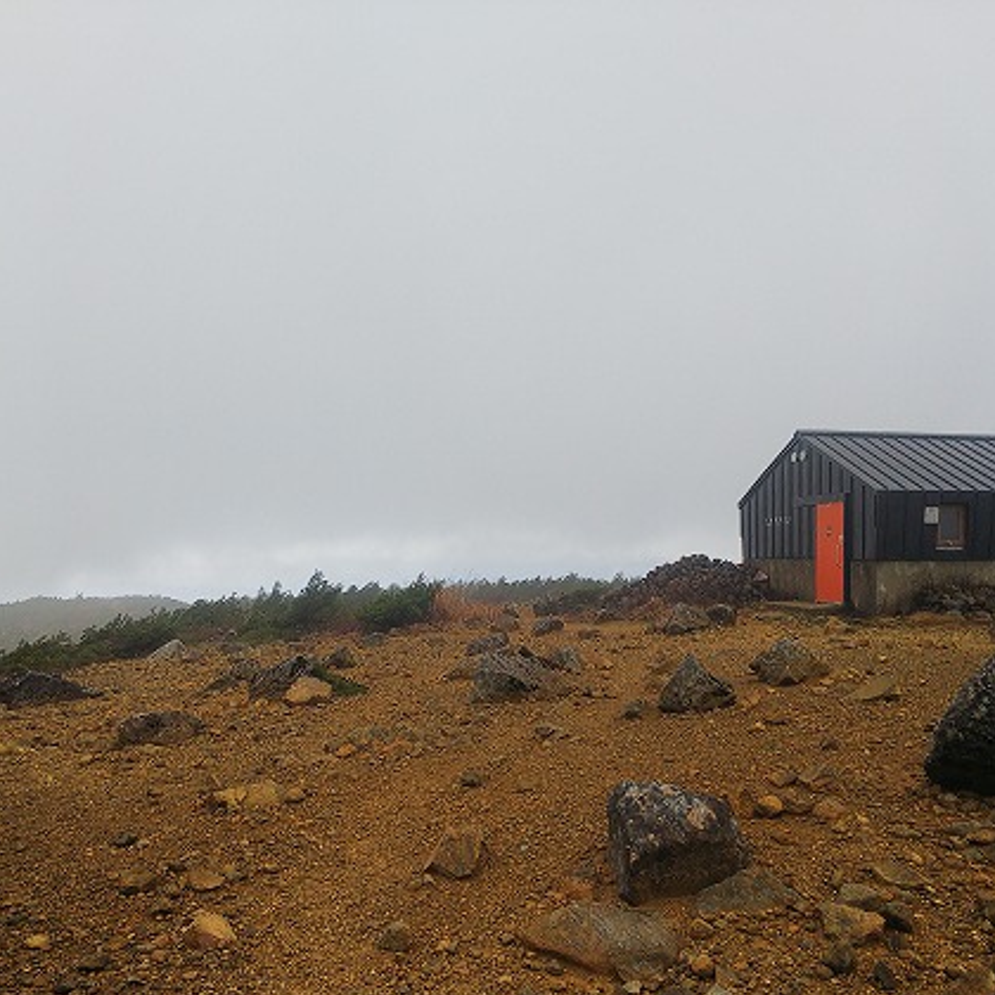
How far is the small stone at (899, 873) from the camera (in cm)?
468.4
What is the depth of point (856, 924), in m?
4.195
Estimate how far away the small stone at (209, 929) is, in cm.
453.5
